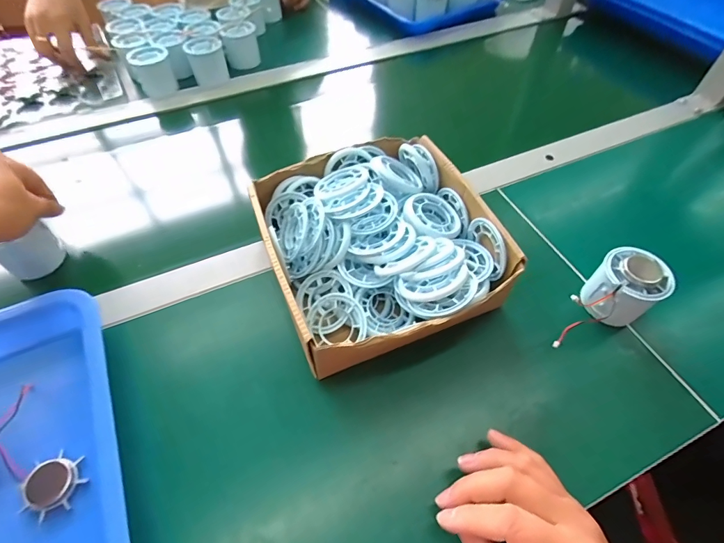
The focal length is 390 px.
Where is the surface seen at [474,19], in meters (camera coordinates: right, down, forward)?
(0.217, -0.486, 0.748)

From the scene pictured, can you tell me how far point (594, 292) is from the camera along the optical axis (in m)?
0.35

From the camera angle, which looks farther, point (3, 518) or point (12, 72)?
point (12, 72)

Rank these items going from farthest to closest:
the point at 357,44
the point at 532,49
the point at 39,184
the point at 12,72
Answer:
the point at 357,44, the point at 532,49, the point at 12,72, the point at 39,184

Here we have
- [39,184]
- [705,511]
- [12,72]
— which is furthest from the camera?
[705,511]

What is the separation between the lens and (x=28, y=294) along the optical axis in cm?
41.0

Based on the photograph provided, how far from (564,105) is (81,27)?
923 millimetres

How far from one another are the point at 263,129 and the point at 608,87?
0.80 meters

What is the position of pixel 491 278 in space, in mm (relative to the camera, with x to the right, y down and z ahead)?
(117, 7, 351)

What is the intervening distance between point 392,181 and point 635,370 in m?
0.28

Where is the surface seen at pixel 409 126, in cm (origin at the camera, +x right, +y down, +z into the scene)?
(13.4, -40.7, 108.7)

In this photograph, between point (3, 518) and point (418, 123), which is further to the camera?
point (418, 123)

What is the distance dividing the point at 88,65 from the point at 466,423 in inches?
30.37

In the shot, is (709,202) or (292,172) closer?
(292,172)

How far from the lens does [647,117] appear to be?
2.086ft

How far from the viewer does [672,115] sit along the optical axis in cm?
59.0

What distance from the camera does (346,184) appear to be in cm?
37.9

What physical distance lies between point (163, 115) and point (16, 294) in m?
0.35

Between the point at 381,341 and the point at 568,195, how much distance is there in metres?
0.92

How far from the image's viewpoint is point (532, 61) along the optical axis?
2.741 feet

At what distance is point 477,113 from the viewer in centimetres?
95.1

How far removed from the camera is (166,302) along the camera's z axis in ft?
1.32

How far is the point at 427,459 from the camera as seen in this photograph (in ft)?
0.98
